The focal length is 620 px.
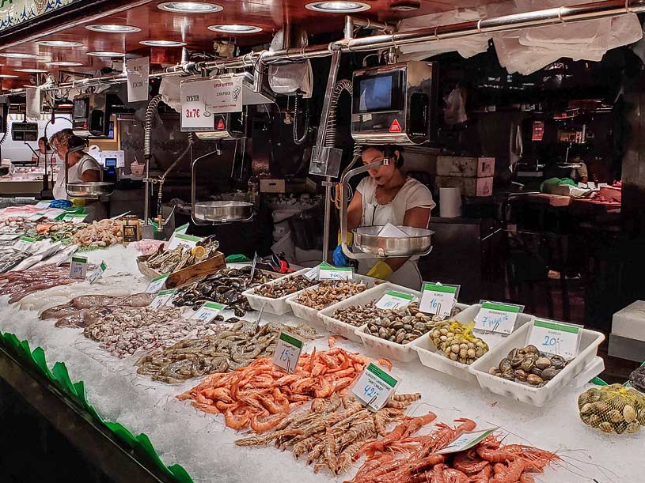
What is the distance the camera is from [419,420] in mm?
1983

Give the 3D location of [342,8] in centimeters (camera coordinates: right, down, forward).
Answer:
(11, -124, 328)

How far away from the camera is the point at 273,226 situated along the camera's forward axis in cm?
790

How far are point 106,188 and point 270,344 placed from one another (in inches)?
175

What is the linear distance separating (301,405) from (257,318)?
3.09ft

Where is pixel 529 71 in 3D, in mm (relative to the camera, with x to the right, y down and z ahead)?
(1145, -943, 3368)

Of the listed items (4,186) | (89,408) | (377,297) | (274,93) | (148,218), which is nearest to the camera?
(89,408)

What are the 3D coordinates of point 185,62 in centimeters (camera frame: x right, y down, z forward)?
(-95, -125, 440)

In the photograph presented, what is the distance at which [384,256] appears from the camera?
9.10ft

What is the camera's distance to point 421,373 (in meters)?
2.39

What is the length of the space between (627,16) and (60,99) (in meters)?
6.62

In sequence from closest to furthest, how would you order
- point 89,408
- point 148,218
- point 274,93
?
point 89,408 < point 274,93 < point 148,218

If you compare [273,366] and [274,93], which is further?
[274,93]

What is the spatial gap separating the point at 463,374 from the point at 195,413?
93 cm

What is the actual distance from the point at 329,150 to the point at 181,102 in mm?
1880

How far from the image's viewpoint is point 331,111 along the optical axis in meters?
2.76

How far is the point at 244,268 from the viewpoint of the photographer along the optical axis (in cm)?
402

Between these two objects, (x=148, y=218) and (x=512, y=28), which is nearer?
(x=512, y=28)

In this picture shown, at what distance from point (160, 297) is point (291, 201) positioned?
420 cm

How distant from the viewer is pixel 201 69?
415cm

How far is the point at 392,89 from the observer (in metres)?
2.96

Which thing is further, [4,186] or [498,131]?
[4,186]

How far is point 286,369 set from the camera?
237 cm
